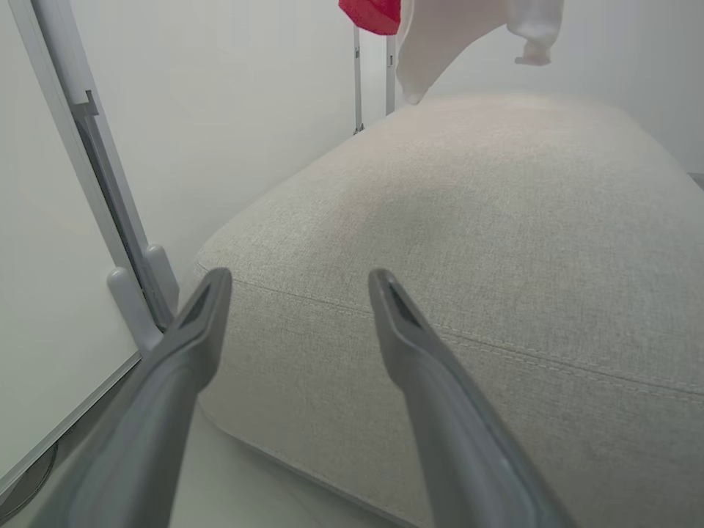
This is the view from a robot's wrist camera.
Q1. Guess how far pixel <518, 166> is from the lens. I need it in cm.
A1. 44.7 centimeters.

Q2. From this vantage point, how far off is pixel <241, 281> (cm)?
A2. 35.2 centimeters.

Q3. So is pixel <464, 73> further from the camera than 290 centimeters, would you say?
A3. No.

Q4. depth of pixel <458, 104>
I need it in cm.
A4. 84.1 centimeters.

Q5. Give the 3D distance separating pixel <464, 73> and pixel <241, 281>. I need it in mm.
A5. 1225 millimeters.

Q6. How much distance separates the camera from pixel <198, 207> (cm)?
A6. 72.4 centimeters.

